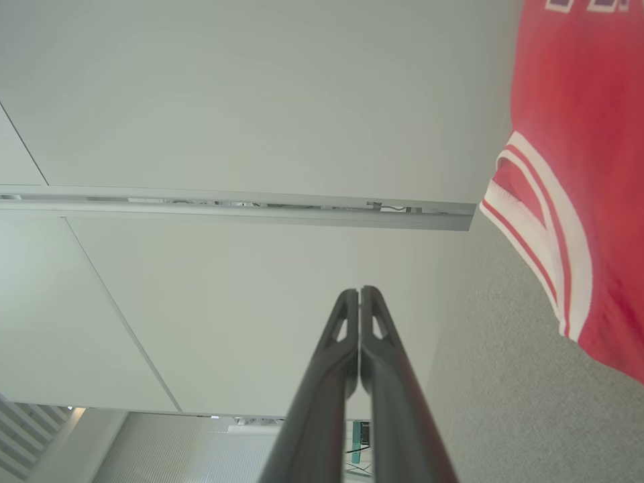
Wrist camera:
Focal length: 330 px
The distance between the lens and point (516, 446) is 0.254 m.
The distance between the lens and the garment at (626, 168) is 0.118 m.
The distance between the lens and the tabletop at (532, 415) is 0.236 m.
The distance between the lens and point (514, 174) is 0.200 m.
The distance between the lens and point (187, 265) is 0.965 m.
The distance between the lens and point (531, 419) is 0.235 m.
